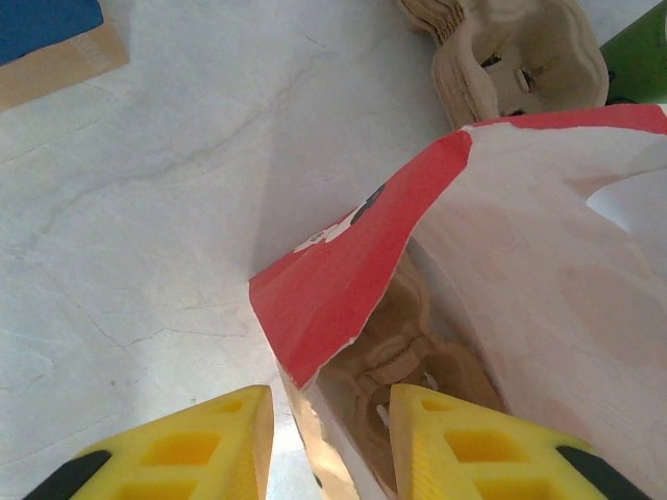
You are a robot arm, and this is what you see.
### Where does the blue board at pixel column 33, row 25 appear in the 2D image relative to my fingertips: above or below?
above

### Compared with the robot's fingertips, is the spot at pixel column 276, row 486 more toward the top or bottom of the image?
bottom

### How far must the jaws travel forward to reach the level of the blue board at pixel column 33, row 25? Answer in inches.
8.6 in

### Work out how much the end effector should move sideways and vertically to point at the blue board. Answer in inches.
7.1 in to the left; 3.5 in up

